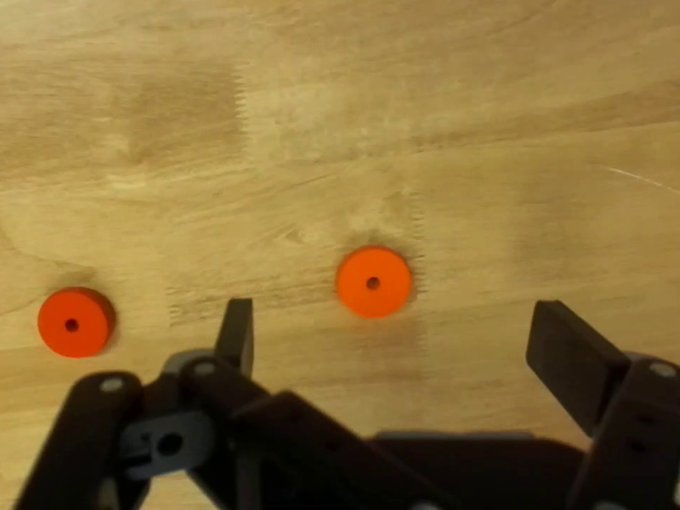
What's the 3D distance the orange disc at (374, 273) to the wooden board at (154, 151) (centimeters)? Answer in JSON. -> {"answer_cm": 12.6}
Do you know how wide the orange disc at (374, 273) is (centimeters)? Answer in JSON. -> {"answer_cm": 3.8}
